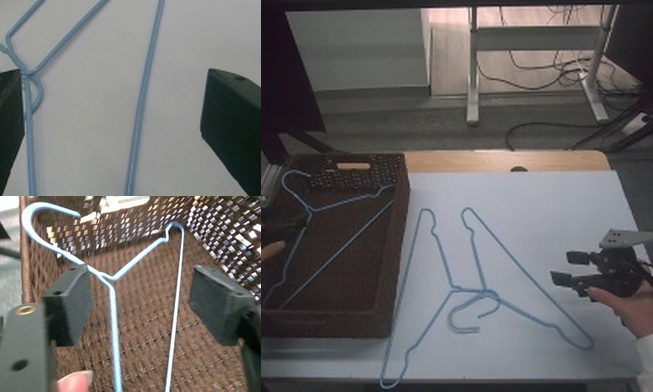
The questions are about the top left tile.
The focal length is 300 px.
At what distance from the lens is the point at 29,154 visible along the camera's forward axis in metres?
0.209

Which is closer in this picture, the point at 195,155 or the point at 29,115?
the point at 195,155

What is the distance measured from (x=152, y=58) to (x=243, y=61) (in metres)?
0.065

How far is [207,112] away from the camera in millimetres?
110

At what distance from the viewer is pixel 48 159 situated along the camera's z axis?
20.6 centimetres

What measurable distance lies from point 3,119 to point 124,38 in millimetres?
190

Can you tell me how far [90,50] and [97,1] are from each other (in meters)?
0.064

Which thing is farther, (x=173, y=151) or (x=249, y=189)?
(x=173, y=151)

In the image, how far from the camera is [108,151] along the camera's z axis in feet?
0.670

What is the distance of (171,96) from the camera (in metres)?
0.221

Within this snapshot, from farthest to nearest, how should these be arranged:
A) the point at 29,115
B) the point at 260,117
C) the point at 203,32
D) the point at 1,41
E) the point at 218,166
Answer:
the point at 1,41 > the point at 203,32 > the point at 29,115 > the point at 218,166 > the point at 260,117

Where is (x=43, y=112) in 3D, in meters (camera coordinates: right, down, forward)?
(-0.068, 0.011, 0.228)

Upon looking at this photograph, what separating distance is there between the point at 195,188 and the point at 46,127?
0.361ft

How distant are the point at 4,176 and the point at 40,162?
0.426 ft

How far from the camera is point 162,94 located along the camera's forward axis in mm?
223

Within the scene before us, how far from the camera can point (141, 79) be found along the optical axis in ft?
0.763

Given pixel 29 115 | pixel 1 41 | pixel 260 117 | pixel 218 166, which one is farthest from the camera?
pixel 1 41

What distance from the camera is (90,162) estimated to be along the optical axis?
20.1 centimetres

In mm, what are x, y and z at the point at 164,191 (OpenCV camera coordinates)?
(19, 55, 186)

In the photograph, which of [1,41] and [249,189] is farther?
[1,41]

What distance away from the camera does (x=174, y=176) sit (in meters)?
0.190

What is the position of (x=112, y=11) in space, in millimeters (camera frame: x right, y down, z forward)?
(-17, -82, 279)

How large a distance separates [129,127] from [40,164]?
0.067 meters
